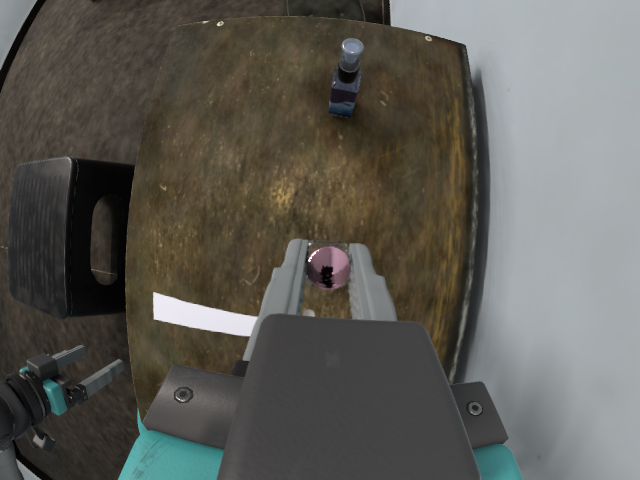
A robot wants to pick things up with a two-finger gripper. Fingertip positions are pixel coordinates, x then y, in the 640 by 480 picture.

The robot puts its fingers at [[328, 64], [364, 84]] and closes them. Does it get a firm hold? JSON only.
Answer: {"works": true}

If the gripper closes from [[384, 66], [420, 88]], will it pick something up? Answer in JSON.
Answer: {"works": false, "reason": "misses"}

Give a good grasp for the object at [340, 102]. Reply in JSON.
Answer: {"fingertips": [[324, 66], [372, 74]]}

